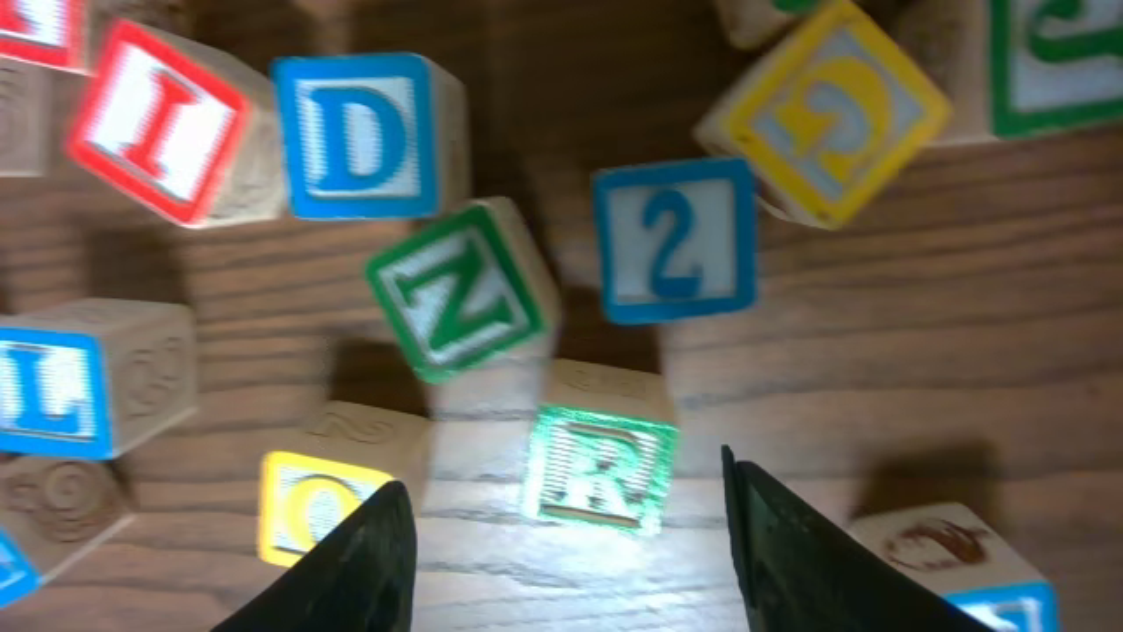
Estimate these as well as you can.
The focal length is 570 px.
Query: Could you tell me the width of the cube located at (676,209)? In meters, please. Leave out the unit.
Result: 0.029
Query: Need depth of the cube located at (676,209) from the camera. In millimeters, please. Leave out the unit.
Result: 107
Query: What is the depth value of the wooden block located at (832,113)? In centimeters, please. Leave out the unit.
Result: 10.2
